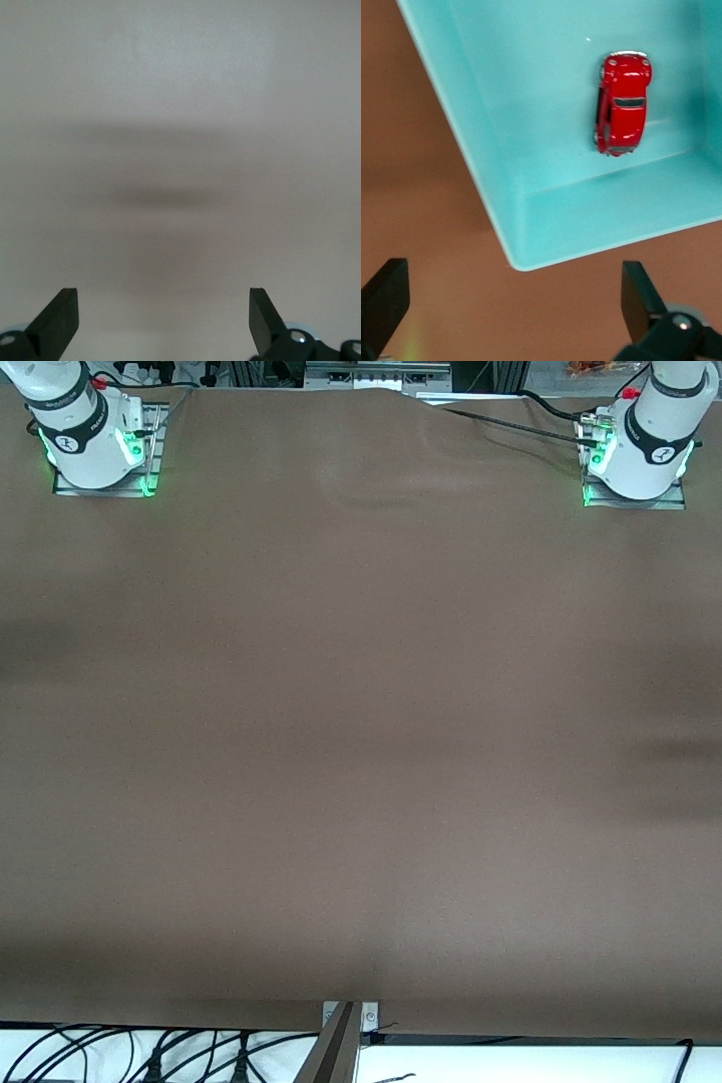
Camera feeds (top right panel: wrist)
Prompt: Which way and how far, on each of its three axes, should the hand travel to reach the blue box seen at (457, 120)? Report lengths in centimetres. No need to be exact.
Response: left: 5 centimetres, up: 6 centimetres, forward: 11 centimetres

